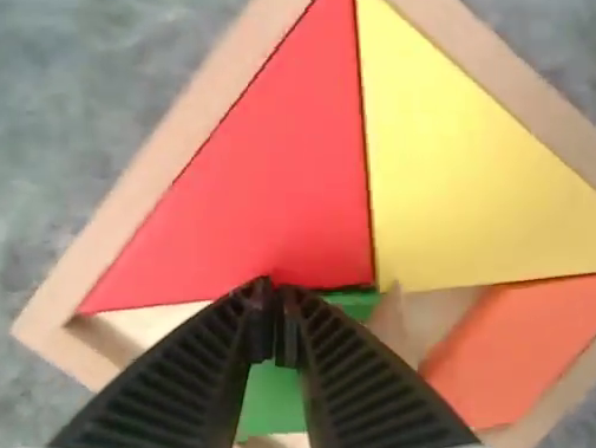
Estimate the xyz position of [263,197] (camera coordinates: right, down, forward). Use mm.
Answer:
(-7, -6, 116)

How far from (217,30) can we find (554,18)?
7.4 centimetres

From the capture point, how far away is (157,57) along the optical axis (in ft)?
0.384

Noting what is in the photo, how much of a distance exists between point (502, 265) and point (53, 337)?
0.344ft

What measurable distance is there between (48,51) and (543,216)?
0.376 ft

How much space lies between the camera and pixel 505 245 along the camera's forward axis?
119 millimetres

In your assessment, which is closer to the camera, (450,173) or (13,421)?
(450,173)

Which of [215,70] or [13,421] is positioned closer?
[215,70]

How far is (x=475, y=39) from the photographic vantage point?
108 millimetres

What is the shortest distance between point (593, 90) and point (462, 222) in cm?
4.3

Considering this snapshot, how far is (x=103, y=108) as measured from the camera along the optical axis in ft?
0.394

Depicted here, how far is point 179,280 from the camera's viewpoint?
0.121 m

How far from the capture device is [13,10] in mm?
115

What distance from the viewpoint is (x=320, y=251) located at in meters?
0.120

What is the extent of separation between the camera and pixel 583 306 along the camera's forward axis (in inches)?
4.84

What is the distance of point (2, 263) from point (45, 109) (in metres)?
0.038

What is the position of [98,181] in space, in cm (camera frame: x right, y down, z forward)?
(-4.6, -1.0, 12.4)

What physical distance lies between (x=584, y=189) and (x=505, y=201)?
0.057 ft

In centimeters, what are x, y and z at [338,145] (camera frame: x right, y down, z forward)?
(0.9, -1.7, 11.3)

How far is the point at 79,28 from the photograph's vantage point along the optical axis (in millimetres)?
116

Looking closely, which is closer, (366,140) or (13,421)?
(366,140)
